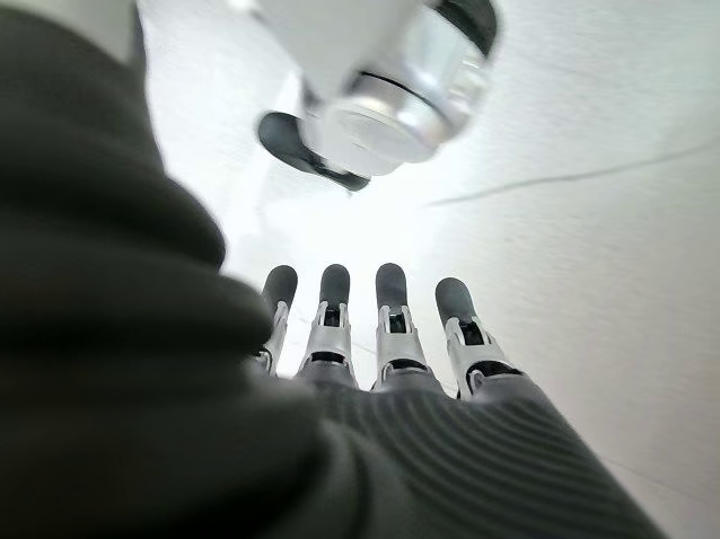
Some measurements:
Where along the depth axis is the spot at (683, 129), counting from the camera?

0.459 m

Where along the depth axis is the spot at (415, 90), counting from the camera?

0.179 m

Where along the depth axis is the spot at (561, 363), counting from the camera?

0.507 m

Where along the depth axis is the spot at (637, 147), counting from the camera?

0.465 m

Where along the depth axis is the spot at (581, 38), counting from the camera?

0.453 m

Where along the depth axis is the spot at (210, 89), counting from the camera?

0.410 m

